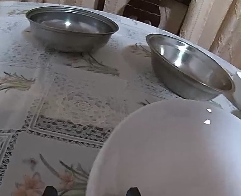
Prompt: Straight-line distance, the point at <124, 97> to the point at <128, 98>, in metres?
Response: roughly 0.005 metres

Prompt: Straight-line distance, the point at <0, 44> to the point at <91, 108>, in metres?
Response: roughly 0.198 metres

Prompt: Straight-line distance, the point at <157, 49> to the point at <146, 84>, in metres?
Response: roughly 0.076 metres

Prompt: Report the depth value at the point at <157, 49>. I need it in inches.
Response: roughly 12.5 inches

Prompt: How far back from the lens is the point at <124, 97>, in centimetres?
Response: roughly 23.8 centimetres

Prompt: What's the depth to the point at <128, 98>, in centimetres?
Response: roughly 23.8 centimetres

